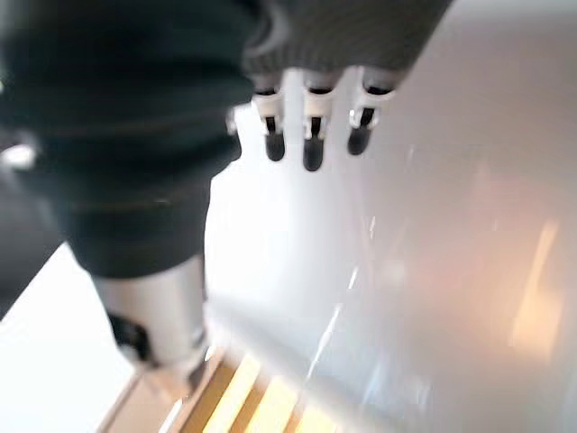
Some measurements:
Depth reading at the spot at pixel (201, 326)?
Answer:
around 78 mm
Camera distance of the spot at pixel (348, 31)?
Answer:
around 63 mm
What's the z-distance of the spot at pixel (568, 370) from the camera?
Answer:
around 289 mm
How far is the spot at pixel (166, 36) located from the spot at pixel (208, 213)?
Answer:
around 34 mm
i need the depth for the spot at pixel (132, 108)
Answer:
around 45 mm
